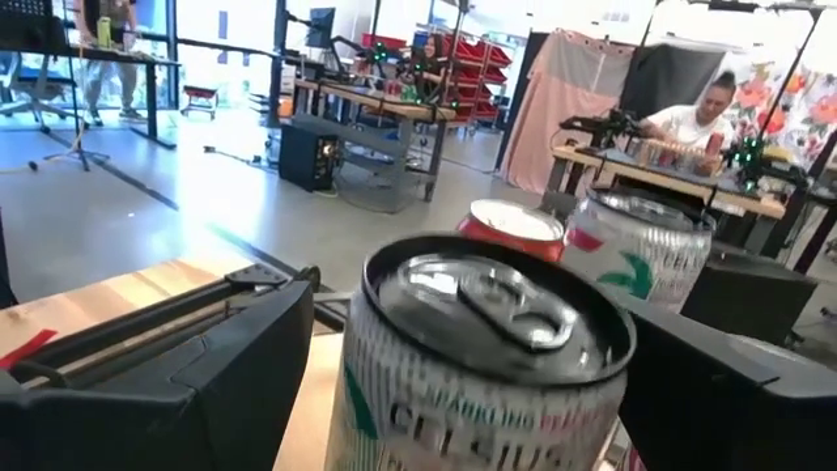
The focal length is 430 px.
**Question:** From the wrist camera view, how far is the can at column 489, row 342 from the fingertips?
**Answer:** 1.4 inches

